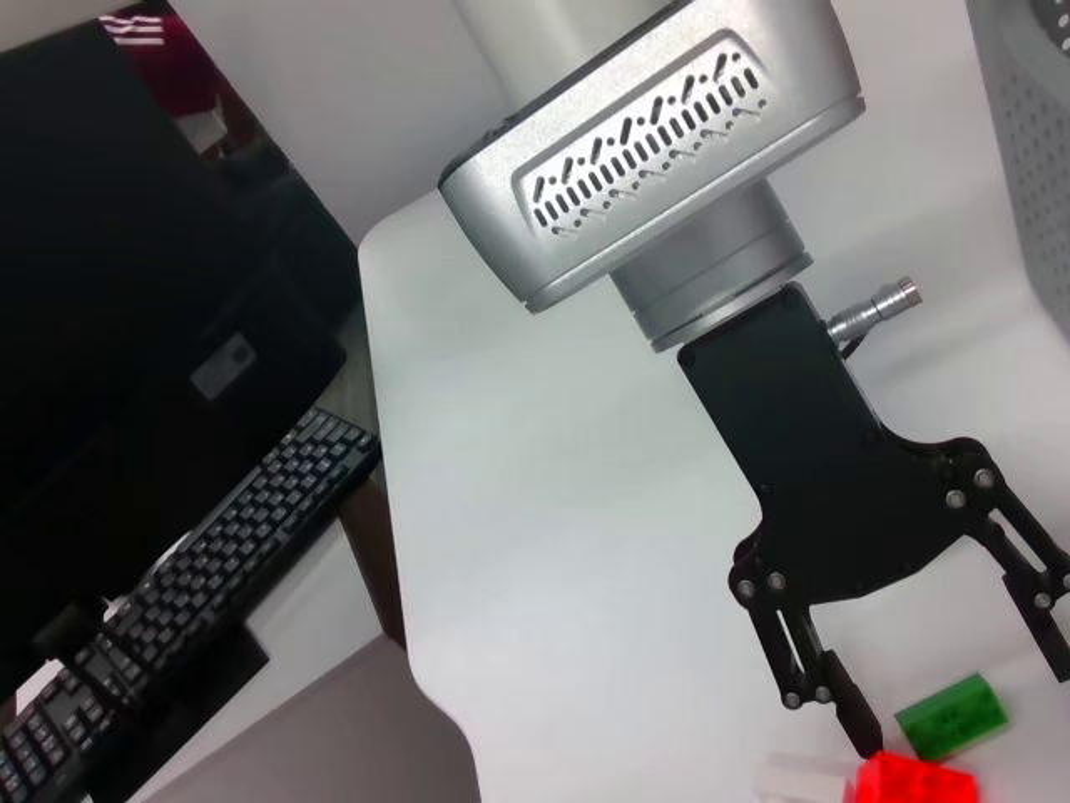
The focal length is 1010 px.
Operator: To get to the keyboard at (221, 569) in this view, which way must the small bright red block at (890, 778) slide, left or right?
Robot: left
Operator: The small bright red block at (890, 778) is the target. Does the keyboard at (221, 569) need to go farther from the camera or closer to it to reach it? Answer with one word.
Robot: closer
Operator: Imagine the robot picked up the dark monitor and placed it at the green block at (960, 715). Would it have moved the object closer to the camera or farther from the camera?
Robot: closer
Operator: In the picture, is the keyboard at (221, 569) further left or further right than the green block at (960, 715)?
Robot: left
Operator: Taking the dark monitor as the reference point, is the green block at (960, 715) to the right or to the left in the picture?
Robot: right
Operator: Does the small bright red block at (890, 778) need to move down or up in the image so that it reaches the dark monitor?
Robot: up
